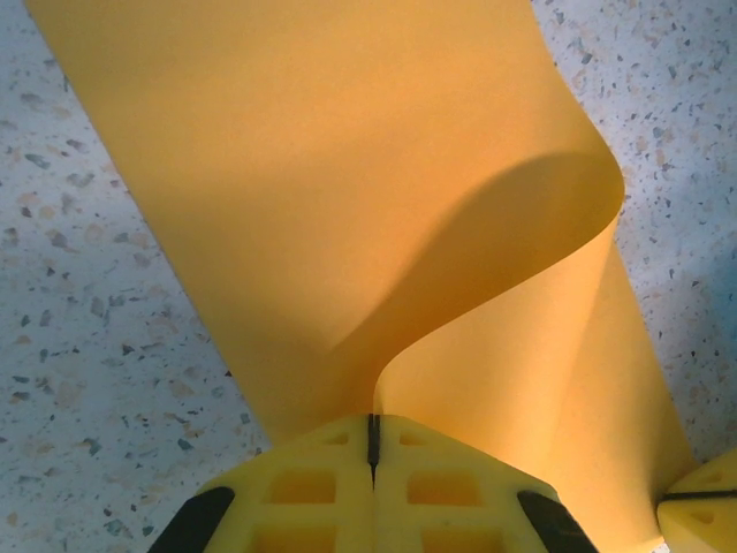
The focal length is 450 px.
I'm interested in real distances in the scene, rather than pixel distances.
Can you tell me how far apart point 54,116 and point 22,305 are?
0.036 m

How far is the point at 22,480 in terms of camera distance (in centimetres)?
8.5

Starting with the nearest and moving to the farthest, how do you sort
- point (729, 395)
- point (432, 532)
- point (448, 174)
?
point (432, 532) → point (448, 174) → point (729, 395)

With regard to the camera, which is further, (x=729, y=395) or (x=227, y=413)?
(x=729, y=395)

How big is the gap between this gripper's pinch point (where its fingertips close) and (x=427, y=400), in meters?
0.016

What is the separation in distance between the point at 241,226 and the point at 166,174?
0.056ft

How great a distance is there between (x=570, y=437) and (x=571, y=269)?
4.5 cm

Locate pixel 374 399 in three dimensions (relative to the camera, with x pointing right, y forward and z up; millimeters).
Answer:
(1, 99, -27)

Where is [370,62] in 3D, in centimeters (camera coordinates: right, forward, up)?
(0.0, 9.5, 4.5)

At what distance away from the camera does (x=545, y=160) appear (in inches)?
4.25

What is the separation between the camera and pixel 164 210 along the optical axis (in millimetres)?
88

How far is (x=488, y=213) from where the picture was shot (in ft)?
0.347

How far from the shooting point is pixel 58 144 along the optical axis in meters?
0.082

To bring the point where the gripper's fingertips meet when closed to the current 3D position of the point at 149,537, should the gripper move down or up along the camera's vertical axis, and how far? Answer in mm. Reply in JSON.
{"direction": "down", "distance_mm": 20}

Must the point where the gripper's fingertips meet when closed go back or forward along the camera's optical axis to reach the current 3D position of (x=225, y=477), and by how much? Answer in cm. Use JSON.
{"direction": "back", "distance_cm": 2.8}

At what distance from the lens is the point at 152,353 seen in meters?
0.089

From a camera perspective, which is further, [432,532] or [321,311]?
[321,311]

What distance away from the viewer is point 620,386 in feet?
0.392

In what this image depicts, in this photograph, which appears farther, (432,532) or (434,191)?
(434,191)

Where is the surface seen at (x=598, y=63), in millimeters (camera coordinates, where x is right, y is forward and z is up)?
(57, 110, 52)

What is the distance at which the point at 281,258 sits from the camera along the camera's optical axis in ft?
0.309

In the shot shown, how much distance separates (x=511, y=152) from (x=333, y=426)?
0.074 meters

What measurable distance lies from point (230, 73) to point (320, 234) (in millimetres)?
36

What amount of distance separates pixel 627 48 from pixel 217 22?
98 mm

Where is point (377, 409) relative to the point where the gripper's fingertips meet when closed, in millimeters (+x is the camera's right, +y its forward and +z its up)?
(1, 5, 5)

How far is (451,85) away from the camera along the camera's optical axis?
0.100 metres

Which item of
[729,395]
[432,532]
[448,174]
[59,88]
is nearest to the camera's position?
[432,532]
